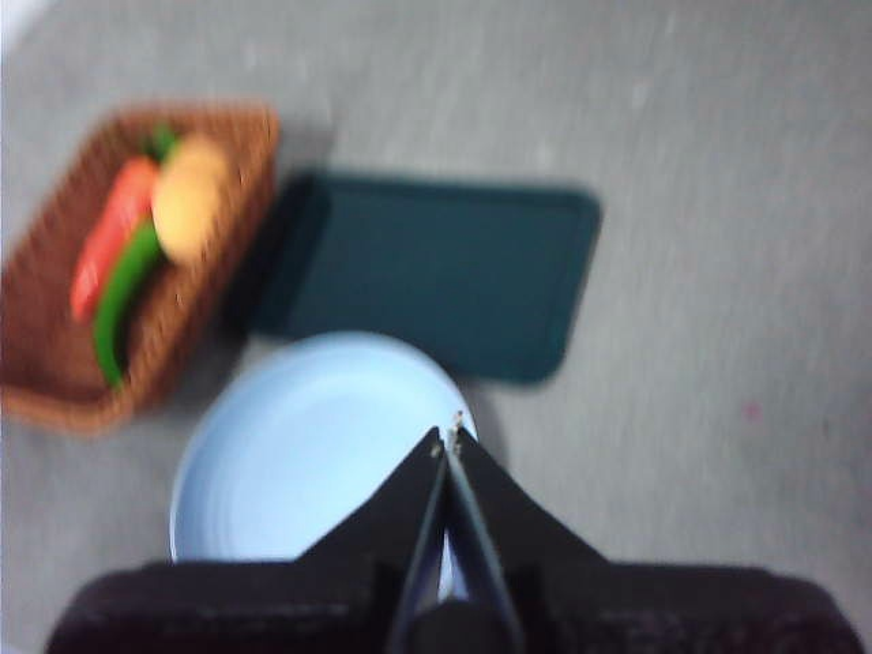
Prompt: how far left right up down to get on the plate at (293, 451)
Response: Go 103 millimeters to the left and 158 millimeters down.

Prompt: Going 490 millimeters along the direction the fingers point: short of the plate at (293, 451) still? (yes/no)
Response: no

